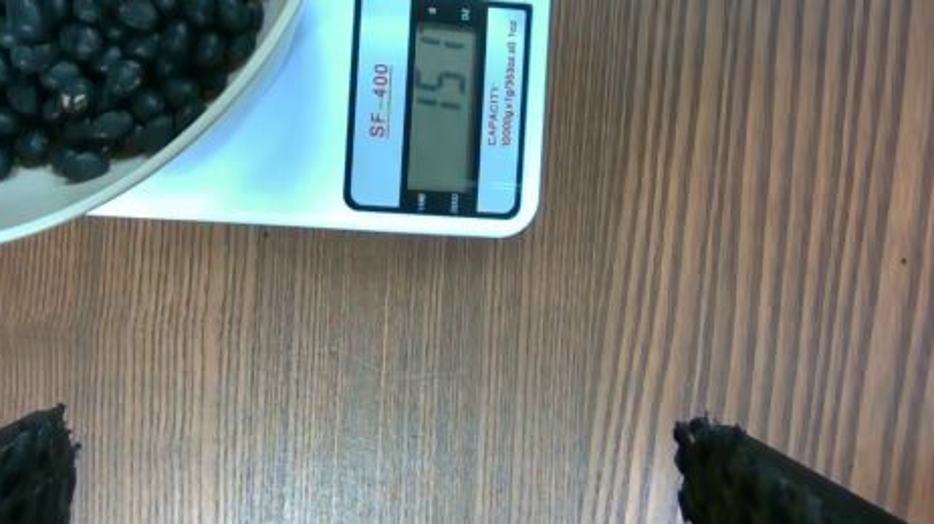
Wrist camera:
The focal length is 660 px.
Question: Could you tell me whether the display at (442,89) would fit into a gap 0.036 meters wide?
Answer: Yes

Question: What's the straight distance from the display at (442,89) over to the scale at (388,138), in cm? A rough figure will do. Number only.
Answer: 2

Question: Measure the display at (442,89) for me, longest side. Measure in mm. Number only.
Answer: 50

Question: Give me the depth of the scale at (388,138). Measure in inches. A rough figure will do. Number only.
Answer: 8

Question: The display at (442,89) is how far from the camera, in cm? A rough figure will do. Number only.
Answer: 20

